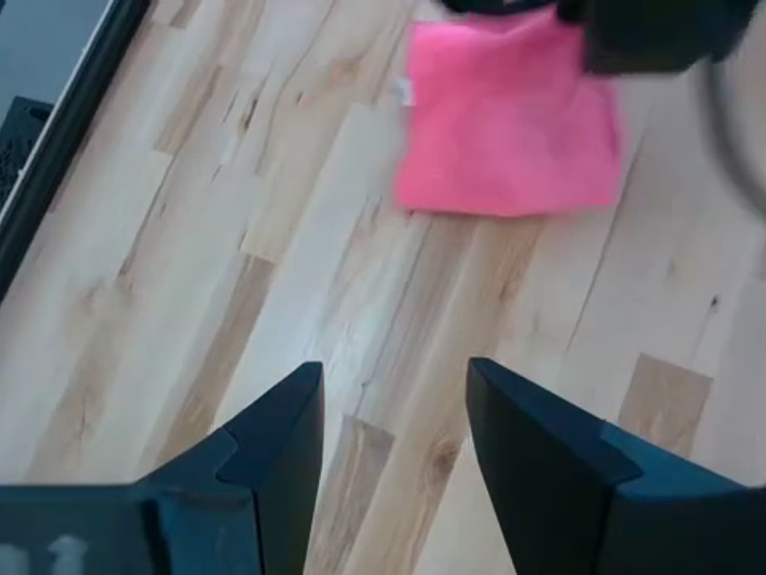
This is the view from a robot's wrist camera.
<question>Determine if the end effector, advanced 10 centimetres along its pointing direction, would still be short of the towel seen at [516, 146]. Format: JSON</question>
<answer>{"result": true}</answer>
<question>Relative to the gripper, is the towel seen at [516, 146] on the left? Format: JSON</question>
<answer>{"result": false}</answer>
